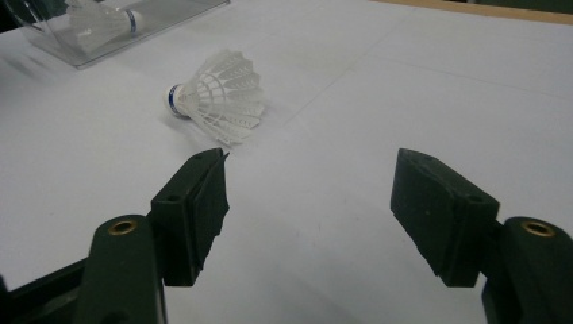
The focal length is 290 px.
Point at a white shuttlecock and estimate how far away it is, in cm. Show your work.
Position in the image: (233, 118)
Endpoints: (198, 70), (247, 136)
Span in the image = √((247 - 198)² + (136 - 70)²) = 82 px
True span ≈ 5.6 cm
Distance = focal length × true span / span in the image = 290 × 5.6 / 82 = 19.8 cm
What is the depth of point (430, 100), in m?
0.230
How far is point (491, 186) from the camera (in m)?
0.168
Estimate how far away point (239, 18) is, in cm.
39.9
